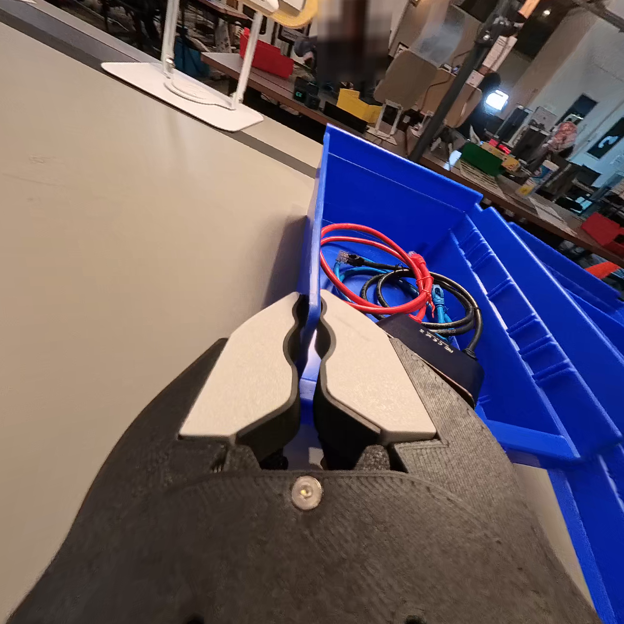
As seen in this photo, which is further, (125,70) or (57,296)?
(125,70)

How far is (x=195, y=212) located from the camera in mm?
276

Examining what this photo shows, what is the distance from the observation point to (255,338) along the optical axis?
9.5 cm

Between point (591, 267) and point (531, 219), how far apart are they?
2702 millimetres

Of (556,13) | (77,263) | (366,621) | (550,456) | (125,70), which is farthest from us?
(556,13)

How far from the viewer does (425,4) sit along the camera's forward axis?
1.284m

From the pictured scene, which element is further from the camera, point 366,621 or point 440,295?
point 440,295

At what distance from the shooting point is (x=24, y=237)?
19.1cm

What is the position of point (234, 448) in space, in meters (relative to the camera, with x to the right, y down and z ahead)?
(-0.018, 0.032, 0.061)

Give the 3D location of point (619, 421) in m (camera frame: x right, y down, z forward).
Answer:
(0.187, 0.067, 0.159)

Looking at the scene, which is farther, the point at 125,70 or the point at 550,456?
the point at 125,70

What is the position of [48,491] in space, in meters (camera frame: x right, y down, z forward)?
(-0.118, 0.081, 0.117)

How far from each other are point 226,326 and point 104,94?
421 millimetres

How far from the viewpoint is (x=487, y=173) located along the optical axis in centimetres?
179.8

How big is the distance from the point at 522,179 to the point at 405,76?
125.6cm

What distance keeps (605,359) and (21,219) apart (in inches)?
16.83

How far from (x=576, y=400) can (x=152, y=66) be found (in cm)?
77.1

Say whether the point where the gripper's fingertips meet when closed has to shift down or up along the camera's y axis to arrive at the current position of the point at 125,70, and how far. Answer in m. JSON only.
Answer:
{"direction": "up", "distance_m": 0.395}

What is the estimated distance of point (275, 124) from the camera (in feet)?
1.771

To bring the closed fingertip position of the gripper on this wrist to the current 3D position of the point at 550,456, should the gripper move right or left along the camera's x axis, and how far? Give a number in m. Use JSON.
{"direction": "right", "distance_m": 0.148}

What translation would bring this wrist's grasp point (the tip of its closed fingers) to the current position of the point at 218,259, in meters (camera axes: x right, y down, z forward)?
(-0.087, -0.041, 0.101)

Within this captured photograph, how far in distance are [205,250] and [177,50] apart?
170.12 inches

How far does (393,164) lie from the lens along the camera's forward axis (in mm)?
305

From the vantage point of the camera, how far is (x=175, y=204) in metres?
0.273

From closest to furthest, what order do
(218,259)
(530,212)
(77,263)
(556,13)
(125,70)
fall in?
(77,263) → (218,259) → (125,70) → (530,212) → (556,13)

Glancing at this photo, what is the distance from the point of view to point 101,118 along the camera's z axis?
12.80 inches

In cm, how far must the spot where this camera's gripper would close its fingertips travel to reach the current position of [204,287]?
11.7
